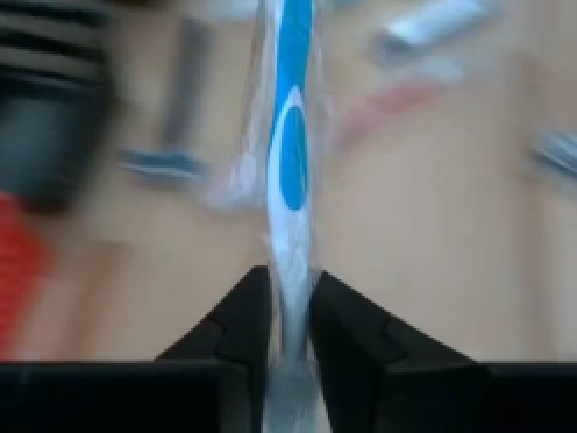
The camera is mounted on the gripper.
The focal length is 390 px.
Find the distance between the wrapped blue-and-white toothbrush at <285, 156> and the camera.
Depth: 0.111 metres.
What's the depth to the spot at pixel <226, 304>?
0.080 metres.
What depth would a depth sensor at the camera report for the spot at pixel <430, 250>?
It's 0.200 metres away.
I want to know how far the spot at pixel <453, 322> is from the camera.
0.187 metres.
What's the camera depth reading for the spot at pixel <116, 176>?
About 0.219 metres from the camera.
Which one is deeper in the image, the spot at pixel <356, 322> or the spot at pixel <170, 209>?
The spot at pixel <170, 209>, I'd say.
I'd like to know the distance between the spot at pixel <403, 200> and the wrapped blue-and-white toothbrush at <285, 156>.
They're about 0.116 metres apart.
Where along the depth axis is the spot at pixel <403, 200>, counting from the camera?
The camera is 0.210 metres from the spot at pixel <403, 200>.
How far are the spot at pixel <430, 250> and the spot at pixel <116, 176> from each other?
Estimated: 0.177 metres.
